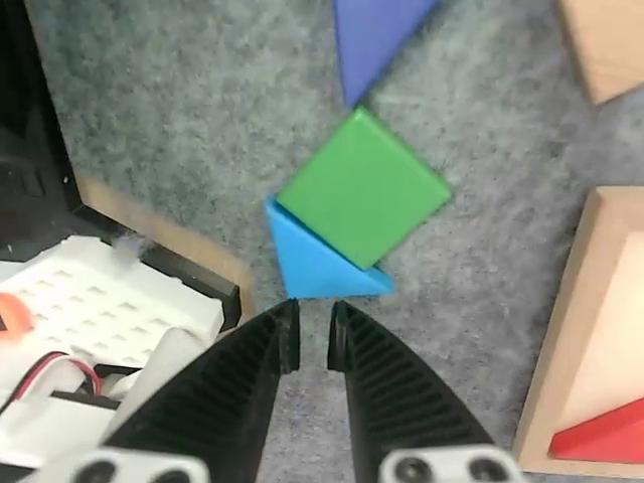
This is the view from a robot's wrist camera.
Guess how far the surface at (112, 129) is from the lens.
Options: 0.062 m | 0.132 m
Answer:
0.132 m
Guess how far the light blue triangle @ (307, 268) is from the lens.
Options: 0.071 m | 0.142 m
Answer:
0.142 m
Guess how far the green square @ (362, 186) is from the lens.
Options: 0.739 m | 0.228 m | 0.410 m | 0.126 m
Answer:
0.126 m
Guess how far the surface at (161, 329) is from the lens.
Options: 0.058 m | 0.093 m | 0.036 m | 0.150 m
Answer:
0.150 m
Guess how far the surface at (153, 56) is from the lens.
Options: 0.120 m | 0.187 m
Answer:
0.120 m
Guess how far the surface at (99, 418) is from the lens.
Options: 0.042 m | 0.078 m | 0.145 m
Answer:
0.145 m
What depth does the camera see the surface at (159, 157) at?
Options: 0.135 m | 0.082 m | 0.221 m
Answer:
0.135 m
